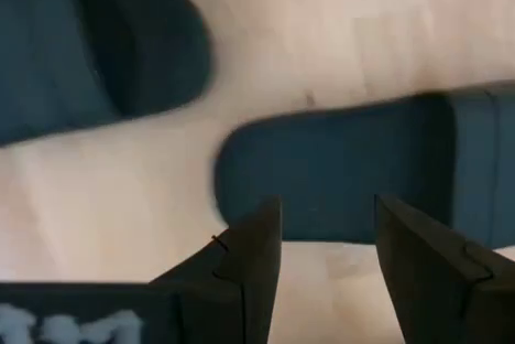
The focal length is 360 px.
- If the gripper slid straight sideways into the black slide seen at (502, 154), which side of the black slide, as the camera sees it, would take the hit, right or left?
= left
- To slide the black slide toward the centre of the photo, which side of it should you push on, right or left?
= right
